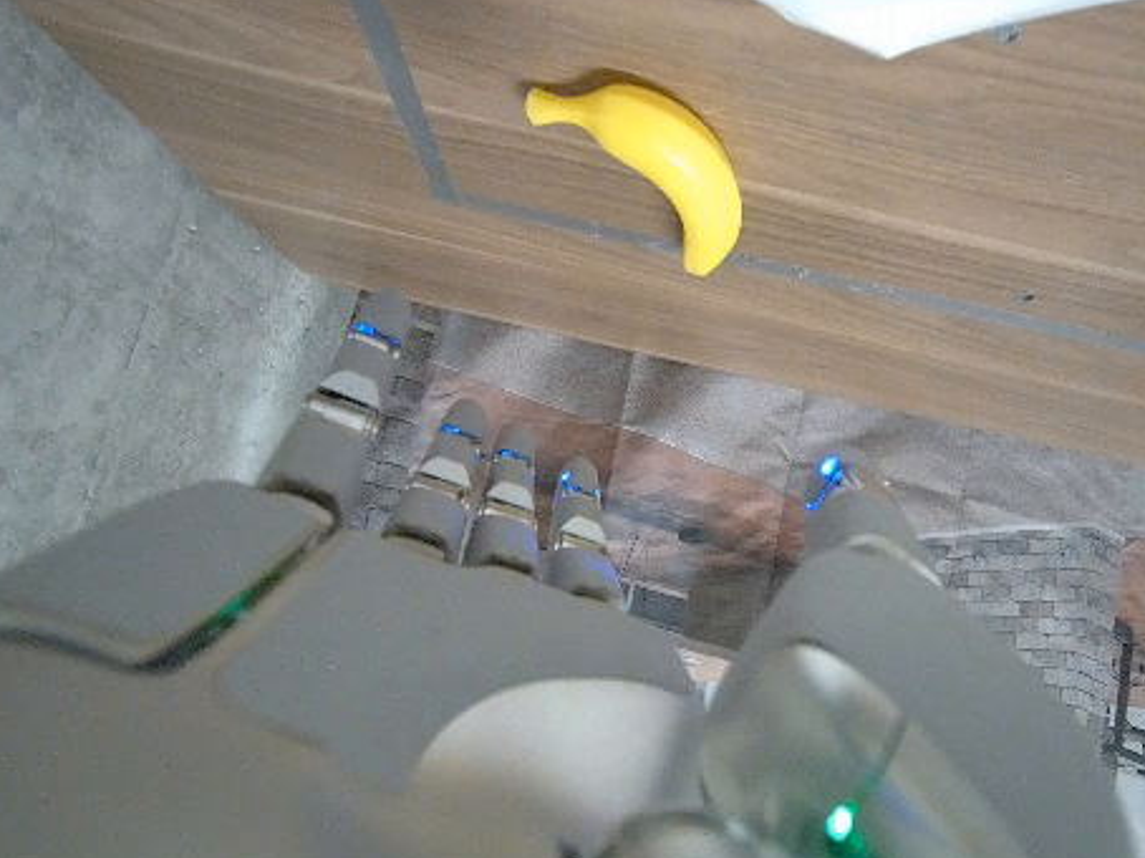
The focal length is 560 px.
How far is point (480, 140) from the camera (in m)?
0.342
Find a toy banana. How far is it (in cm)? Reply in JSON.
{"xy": [641, 127], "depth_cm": 27.1}
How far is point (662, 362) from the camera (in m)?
0.669
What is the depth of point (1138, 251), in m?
0.316
